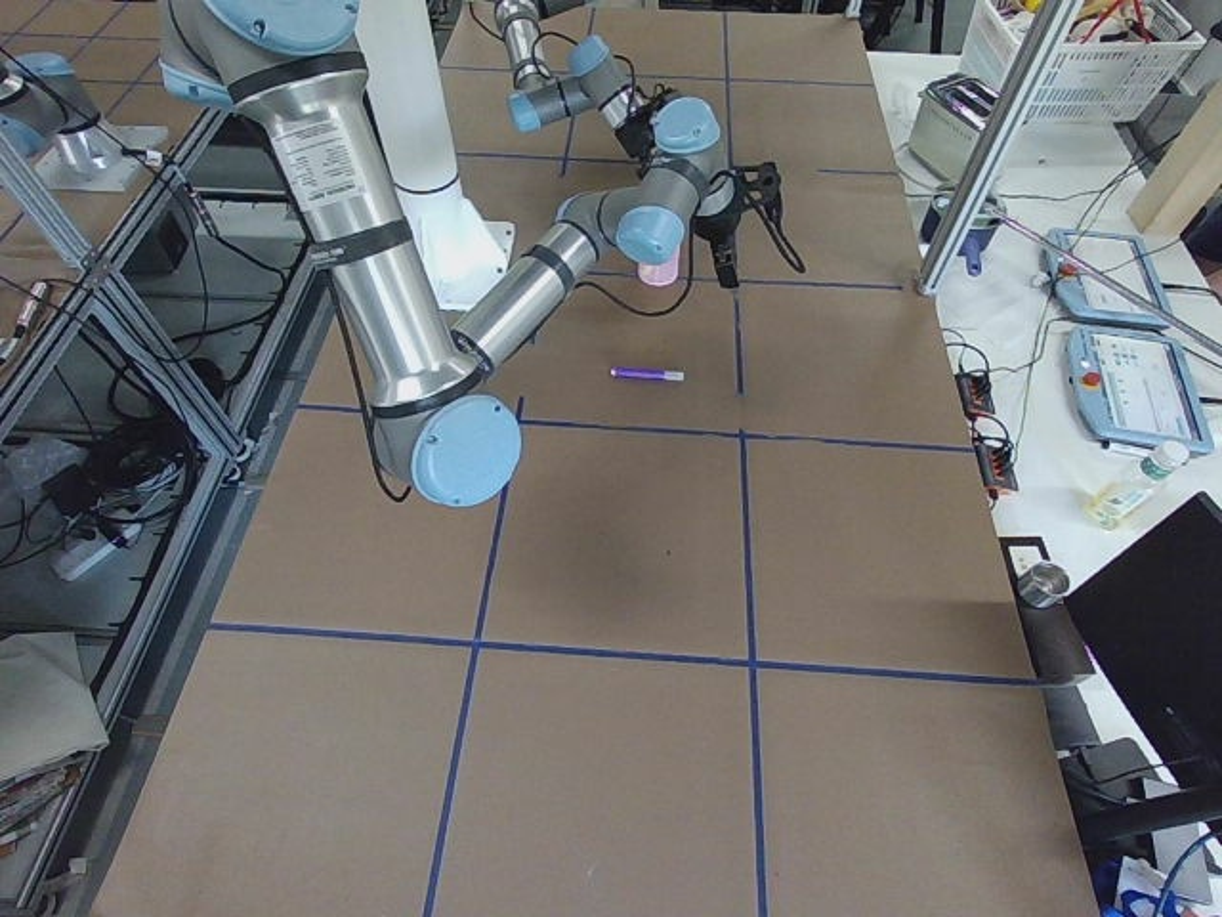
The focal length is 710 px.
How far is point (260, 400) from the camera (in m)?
2.276
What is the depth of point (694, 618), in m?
1.044
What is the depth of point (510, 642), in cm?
102.6
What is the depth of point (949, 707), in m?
0.971
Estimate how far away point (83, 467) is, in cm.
202.3
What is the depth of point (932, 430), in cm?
124.3
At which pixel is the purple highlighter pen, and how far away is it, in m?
(631, 373), 1.312 m
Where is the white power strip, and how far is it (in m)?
(88, 554), 1.883 m
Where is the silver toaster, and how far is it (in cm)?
(951, 113), 174.1 cm
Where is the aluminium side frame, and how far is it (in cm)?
(151, 358), 174.9 cm
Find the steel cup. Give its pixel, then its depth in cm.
(1043, 585), 108.4 cm
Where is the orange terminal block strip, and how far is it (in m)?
(993, 457), 1.294 m
